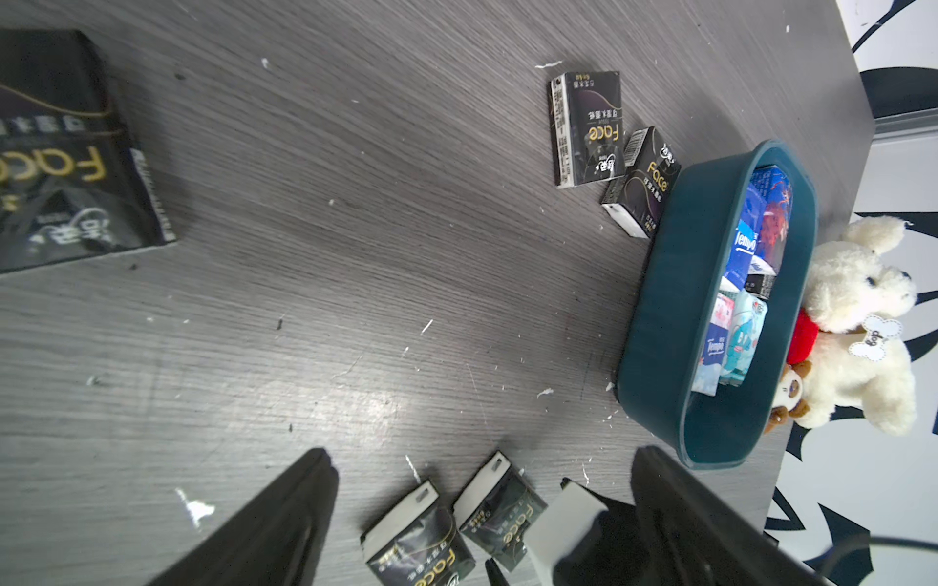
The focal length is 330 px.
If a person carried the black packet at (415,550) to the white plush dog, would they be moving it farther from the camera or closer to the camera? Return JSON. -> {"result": "farther"}
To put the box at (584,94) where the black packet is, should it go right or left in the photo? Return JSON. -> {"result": "left"}
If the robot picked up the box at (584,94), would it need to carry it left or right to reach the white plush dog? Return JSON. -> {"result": "right"}
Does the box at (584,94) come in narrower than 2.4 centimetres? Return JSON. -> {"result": false}
